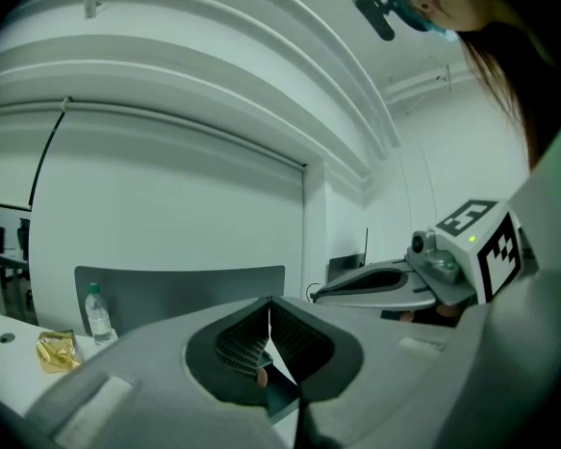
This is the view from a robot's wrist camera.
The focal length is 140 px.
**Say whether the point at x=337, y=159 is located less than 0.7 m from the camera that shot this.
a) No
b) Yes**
a)

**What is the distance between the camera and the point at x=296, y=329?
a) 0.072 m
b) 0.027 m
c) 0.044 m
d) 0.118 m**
a)

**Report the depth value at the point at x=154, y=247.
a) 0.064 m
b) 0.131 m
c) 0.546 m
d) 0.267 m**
c)

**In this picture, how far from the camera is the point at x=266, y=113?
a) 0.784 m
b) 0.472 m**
a)

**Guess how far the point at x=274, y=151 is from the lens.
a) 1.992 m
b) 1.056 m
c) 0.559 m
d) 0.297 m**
b)

